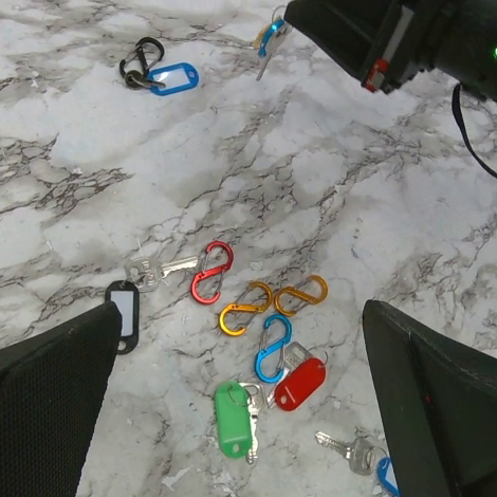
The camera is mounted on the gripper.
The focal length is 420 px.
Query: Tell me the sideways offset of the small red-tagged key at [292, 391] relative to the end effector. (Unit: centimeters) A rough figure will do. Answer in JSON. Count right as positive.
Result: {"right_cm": 3}
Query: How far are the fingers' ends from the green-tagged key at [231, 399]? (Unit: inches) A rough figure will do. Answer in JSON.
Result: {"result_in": 6}
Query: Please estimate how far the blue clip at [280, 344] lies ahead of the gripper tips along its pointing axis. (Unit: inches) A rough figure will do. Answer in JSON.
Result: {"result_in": 3}
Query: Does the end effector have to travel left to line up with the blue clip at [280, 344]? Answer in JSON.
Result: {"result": false}
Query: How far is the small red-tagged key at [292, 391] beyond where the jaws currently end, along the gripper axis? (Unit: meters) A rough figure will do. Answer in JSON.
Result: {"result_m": 0.04}
